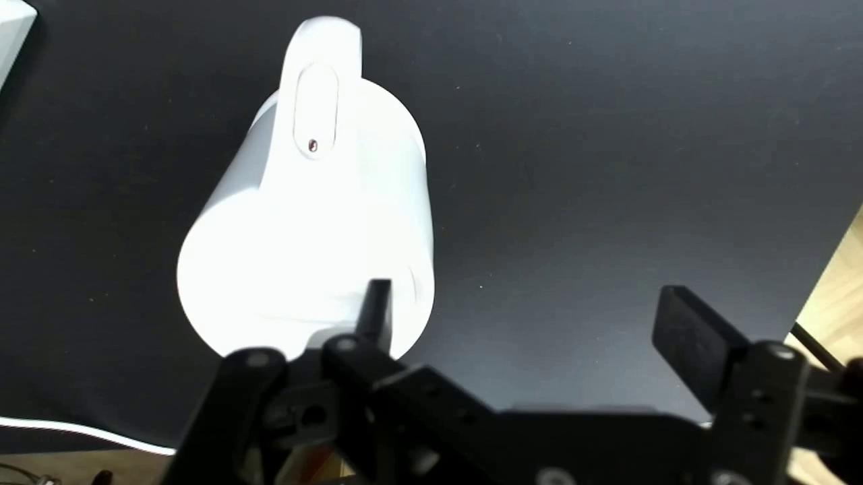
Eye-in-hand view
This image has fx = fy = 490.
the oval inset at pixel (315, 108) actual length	3.7 centimeters
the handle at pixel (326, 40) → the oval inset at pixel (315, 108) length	3.5 centimeters
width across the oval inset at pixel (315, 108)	1.7 centimeters
